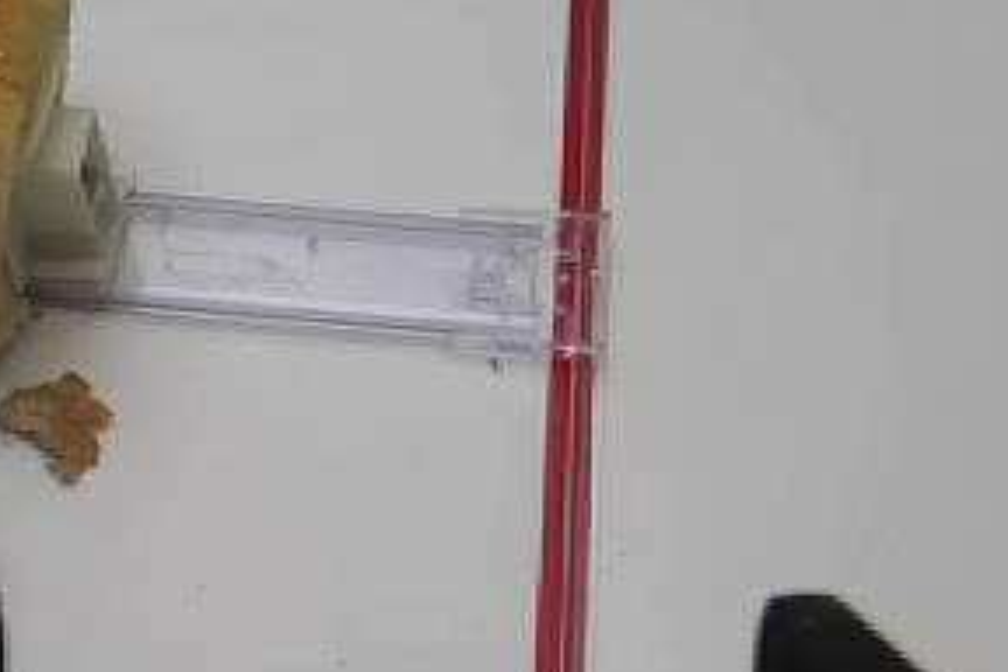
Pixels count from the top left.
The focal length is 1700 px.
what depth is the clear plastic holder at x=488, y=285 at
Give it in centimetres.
Approx. 40.2 cm

